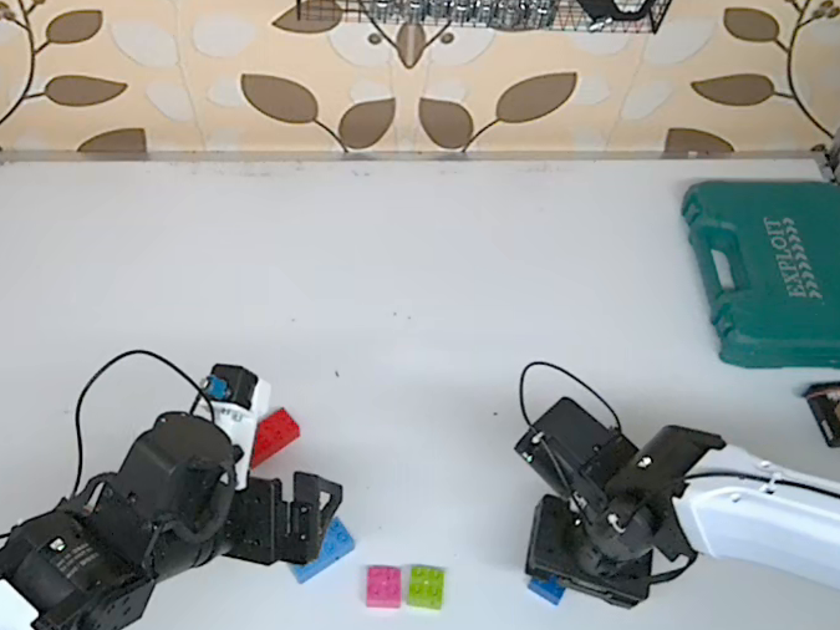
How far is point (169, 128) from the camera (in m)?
1.233
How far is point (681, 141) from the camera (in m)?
1.244
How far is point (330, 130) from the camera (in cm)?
123.9
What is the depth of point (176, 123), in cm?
122.3
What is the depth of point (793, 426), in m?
0.977
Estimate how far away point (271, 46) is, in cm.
112.8
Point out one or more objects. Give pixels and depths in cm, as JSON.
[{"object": "green plastic tool case", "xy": [792, 270], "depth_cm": 104.4}]
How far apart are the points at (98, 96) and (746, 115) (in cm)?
84.6
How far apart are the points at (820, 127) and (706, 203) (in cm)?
24.9
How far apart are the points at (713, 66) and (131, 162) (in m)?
0.759
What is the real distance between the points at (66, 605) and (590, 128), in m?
0.921
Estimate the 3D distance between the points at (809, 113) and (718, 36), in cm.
20.4
